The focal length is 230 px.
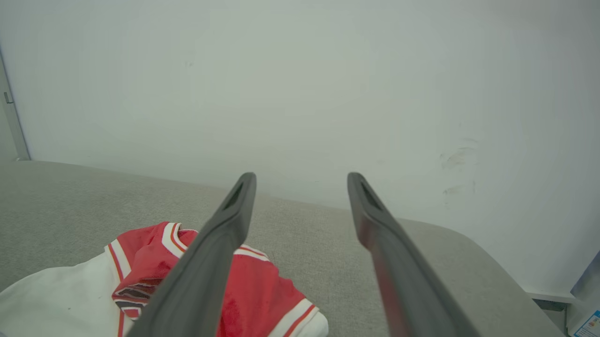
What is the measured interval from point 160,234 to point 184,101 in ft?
1.489

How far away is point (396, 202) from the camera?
659 mm

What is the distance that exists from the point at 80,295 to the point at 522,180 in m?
0.917

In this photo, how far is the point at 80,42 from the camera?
61.6 centimetres

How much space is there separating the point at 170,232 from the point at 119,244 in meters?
0.061

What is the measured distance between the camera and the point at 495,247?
67.2cm

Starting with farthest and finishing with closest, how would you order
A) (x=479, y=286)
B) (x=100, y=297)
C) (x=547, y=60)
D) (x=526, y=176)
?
1. (x=526, y=176)
2. (x=547, y=60)
3. (x=479, y=286)
4. (x=100, y=297)

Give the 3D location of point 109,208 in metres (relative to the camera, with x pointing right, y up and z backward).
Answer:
(-0.314, -0.069, -0.371)

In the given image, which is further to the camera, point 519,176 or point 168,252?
point 519,176

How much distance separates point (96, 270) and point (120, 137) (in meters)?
0.583

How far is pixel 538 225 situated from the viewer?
0.634 meters

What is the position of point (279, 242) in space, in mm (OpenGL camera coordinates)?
(-30, -115, -348)

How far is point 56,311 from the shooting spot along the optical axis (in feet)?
0.680

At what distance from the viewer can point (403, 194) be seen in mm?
649

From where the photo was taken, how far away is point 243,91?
23.87 inches

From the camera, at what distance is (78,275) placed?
0.806 feet

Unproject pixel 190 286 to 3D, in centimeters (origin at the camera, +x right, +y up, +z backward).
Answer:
(-2.9, -3.2, -6.1)

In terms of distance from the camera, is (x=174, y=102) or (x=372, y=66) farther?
(x=174, y=102)

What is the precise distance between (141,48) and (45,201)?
1.467ft

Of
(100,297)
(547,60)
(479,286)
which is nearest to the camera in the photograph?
(100,297)

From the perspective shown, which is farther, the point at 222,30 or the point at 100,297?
the point at 222,30

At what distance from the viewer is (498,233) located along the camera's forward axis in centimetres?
65.7

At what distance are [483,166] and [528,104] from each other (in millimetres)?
177
